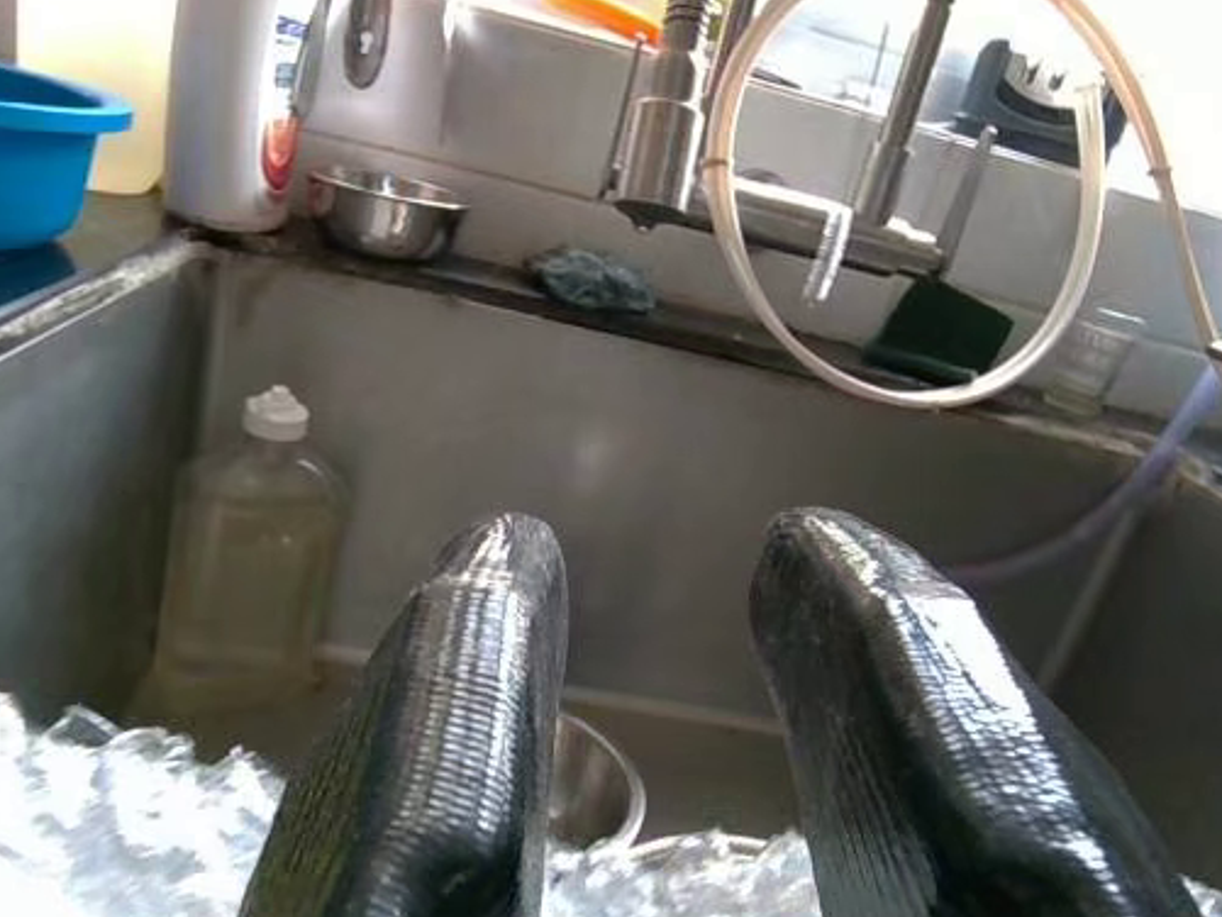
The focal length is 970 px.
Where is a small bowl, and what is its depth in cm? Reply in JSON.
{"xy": [386, 213], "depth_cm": 48.6}
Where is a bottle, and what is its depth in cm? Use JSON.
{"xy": [242, 567], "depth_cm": 47.7}
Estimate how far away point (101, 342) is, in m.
0.361
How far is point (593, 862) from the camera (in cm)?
12.3
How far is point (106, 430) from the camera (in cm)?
38.1
